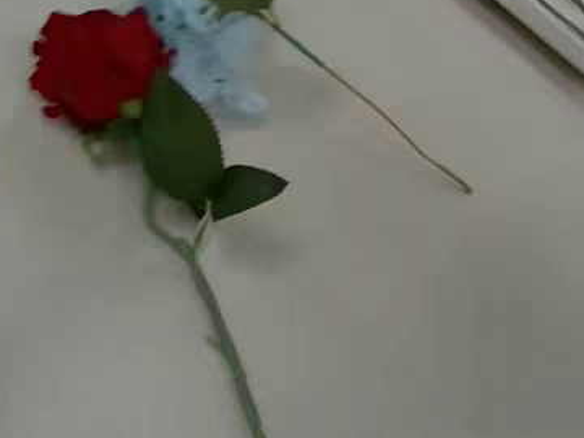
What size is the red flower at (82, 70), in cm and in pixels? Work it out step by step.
Actual size ≈ 6.7 cm
Endpoints: (31, 73), (159, 68)
Size in the image = √((159 − 31)² + (73 − 68)²) = 128 px
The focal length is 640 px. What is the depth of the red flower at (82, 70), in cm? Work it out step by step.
Depth = focal length × actual size / size in the image = 640 × 6.7 / 128 = 33.5 cm
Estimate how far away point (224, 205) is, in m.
0.348
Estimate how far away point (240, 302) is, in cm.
35.9
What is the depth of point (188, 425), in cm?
30.6
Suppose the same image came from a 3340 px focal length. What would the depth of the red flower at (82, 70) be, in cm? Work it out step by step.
Depth = focal length × actual size / size in the image = 3340 × 6.7 / 128 = 174.8 cm
